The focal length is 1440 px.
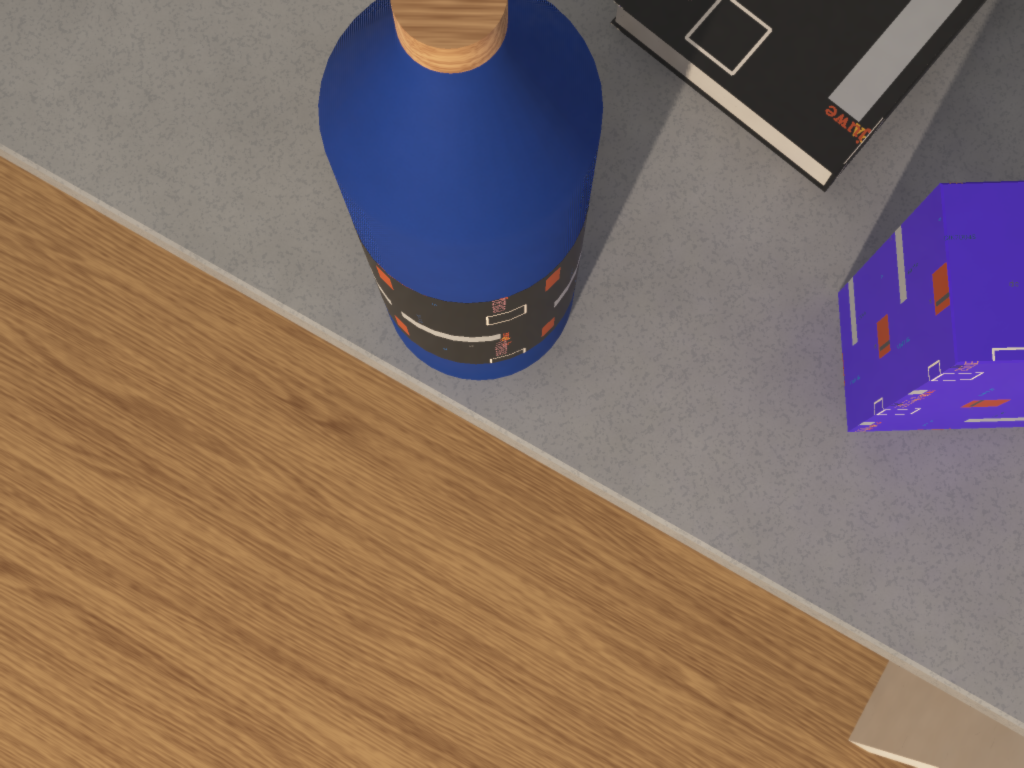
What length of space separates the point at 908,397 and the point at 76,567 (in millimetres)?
900

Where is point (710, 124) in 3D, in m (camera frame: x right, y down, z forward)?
(0.095, -0.124, 0.686)

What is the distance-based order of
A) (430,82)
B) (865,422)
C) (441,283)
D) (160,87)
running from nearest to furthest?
(430,82) → (441,283) → (865,422) → (160,87)

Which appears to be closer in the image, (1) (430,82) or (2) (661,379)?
(1) (430,82)

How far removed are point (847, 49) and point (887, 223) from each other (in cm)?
8.3

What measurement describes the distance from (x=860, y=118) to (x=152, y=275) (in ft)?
2.681

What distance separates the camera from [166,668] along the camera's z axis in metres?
1.252

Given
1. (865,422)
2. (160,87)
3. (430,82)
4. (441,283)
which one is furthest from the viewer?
(160,87)

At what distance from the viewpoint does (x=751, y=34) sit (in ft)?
2.188

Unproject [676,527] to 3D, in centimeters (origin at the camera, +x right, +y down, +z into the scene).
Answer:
(7.5, 6.5, 65.2)

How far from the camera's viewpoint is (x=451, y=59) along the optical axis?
0.370 meters

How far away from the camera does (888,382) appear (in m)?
0.585

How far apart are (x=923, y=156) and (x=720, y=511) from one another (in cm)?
19.6

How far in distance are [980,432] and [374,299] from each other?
286 millimetres

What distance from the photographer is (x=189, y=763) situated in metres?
1.238

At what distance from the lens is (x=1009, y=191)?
1.663 ft

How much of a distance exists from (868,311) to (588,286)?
0.131m

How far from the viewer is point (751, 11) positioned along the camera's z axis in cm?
66.9

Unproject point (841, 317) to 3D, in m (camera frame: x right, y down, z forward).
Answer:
(0.152, -0.031, 0.664)

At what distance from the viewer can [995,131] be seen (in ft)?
2.246

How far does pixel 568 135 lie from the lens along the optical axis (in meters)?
0.425

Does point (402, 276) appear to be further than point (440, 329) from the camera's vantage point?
No
